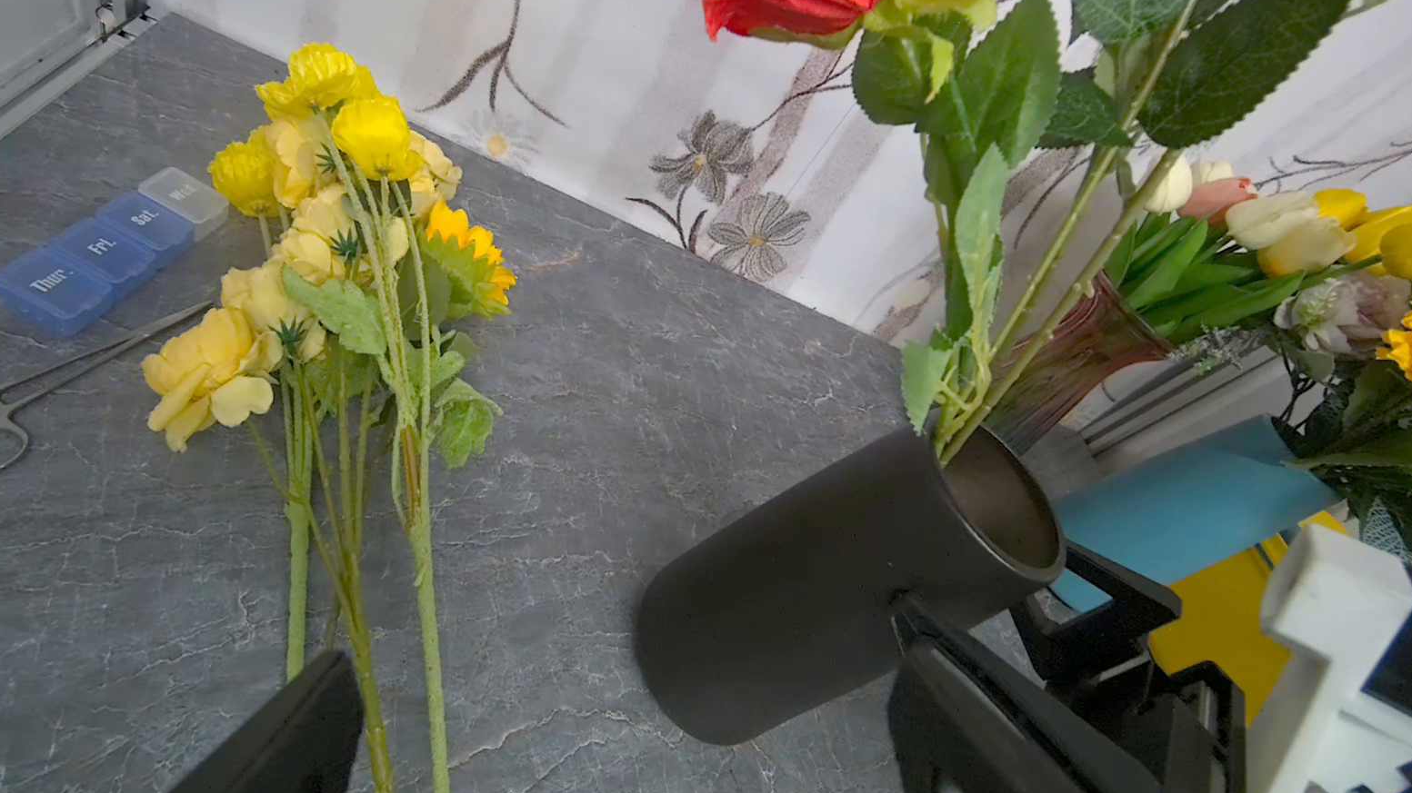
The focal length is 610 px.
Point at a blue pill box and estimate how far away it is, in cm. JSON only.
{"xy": [49, 286], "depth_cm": 29.8}
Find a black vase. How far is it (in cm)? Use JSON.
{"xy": [764, 634], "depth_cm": 27.4}
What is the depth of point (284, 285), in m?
0.303
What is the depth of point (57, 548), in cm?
25.8
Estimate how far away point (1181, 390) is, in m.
0.773
